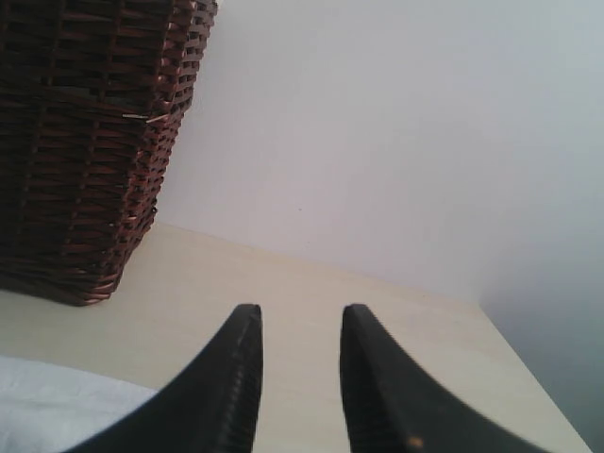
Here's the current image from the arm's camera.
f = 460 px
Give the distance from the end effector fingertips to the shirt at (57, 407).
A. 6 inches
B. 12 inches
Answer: B
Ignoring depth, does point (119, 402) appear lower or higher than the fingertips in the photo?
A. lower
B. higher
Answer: A
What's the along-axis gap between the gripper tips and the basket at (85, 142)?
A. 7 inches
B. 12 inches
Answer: B
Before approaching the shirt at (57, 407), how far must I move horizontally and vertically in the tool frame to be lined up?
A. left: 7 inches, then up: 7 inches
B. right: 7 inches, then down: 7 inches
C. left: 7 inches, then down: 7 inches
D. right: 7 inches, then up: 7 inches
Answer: C
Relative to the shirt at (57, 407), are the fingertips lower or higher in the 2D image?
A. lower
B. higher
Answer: B
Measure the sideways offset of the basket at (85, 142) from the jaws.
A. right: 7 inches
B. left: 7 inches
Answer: B
